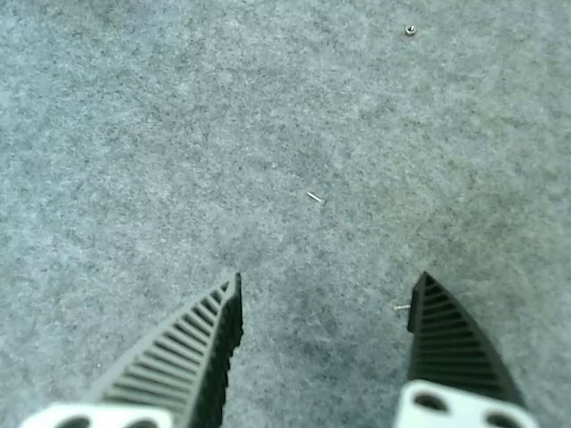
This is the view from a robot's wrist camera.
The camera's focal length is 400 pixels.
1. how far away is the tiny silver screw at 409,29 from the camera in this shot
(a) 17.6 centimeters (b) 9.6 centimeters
(a) 17.6 centimeters
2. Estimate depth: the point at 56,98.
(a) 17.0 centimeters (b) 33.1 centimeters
(a) 17.0 centimeters
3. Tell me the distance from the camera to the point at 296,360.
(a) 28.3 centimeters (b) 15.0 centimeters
(b) 15.0 centimeters
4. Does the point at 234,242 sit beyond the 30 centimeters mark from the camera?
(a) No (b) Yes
(a) No
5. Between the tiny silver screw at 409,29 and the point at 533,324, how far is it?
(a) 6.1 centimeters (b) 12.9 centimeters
(b) 12.9 centimeters
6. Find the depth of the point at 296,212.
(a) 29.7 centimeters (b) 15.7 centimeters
(b) 15.7 centimeters
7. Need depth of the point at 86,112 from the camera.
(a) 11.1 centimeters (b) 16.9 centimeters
(b) 16.9 centimeters
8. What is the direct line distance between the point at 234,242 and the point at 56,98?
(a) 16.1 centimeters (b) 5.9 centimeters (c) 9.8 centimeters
(c) 9.8 centimeters
